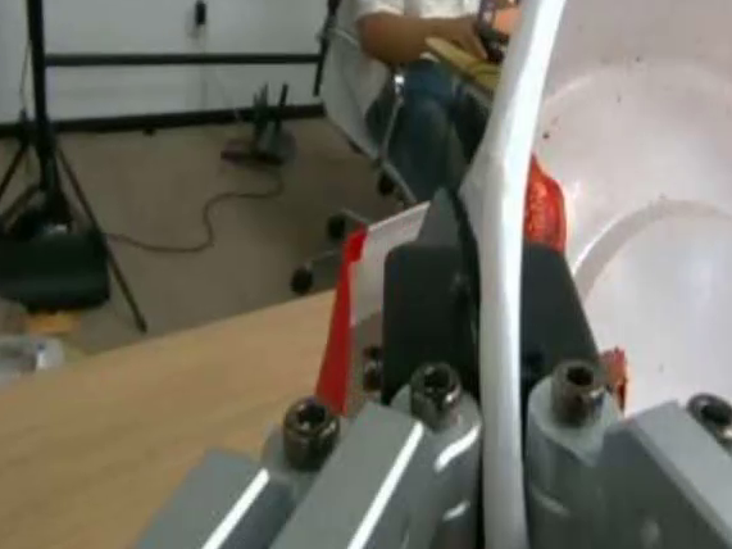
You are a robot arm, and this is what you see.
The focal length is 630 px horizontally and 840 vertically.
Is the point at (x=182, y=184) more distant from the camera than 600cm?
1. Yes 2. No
2

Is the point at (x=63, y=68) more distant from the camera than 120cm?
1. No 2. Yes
2

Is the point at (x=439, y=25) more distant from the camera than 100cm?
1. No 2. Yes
2

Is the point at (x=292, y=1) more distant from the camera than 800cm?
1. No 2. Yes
1

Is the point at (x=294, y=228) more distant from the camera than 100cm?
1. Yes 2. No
1

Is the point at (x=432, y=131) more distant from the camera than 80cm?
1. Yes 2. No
1

